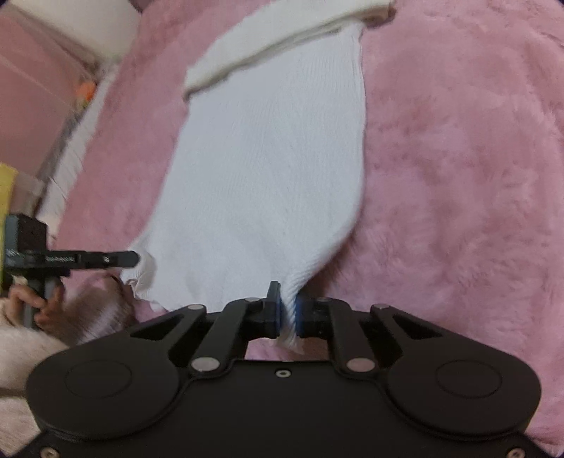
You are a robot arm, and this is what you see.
closer to camera (the surface at [168, 107] vs the surface at [276, 136]): the surface at [276, 136]
distance the surface at [276, 136] to the surface at [358, 56]: 11.7cm
range to the surface at [319, 109]: 20.5cm
the surface at [354, 241] to the surface at [168, 107] dist: 48.5cm
